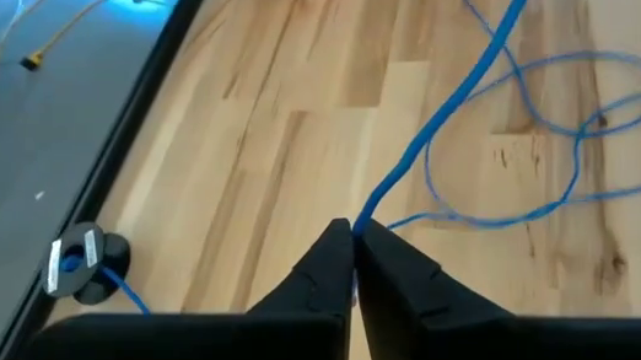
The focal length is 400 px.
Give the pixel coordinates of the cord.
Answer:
(496,46)

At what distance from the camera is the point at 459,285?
0.07 m

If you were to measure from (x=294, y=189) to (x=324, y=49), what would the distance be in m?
0.16

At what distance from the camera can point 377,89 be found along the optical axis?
1.206ft

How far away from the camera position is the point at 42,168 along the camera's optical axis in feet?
5.93

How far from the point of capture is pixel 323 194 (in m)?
0.33

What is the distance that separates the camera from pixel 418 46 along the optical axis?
14.81 inches

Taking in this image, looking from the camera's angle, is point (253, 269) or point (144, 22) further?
point (144, 22)

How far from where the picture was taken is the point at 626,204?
0.855 feet

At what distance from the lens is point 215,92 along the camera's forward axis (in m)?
0.43

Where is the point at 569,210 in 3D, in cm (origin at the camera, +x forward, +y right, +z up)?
(27.0, 16.8, -2.1)

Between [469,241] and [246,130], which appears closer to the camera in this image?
[469,241]

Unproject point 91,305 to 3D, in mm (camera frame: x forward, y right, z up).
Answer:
(354, -206, -113)

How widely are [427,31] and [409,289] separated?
1.195 ft

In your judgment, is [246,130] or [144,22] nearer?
[246,130]

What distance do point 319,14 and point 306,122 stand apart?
0.15 meters

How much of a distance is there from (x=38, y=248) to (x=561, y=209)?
186.3cm

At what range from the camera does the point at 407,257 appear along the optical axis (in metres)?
0.08
